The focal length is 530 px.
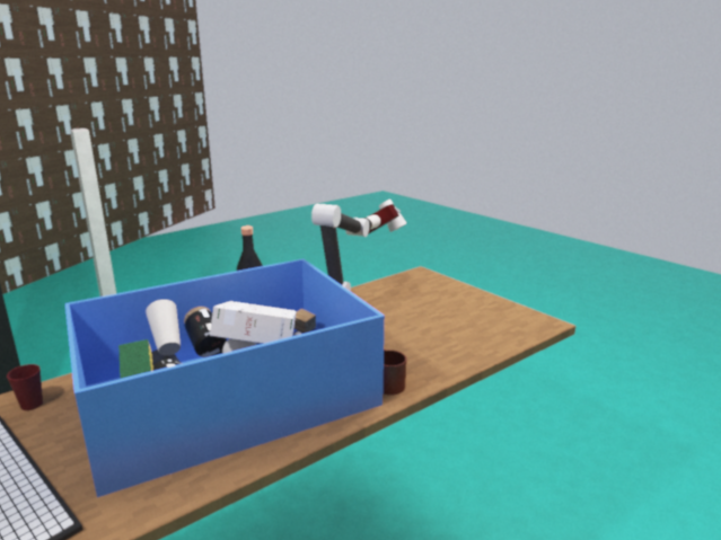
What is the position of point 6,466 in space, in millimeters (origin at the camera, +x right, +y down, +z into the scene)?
(-672, 374, 949)

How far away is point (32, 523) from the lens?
2.727 ft

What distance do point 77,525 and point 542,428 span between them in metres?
2.27

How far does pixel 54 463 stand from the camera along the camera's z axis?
38.74 inches

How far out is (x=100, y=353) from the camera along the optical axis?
4.010 ft

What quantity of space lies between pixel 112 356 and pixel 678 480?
2.31 m

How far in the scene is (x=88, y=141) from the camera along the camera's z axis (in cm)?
211.1

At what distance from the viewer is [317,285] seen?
1369mm

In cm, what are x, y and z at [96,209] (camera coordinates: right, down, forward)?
(-114.7, -26.4, 220.6)

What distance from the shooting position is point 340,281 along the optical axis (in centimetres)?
151.7

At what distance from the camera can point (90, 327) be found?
1191 mm

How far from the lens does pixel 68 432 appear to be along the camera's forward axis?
42.20 inches

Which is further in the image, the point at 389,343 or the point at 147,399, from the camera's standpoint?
the point at 389,343

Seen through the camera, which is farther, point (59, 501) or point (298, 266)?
point (298, 266)

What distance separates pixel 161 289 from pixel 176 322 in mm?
142

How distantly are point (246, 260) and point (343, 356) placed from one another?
1.589ft

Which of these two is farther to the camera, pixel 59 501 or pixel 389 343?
pixel 389 343
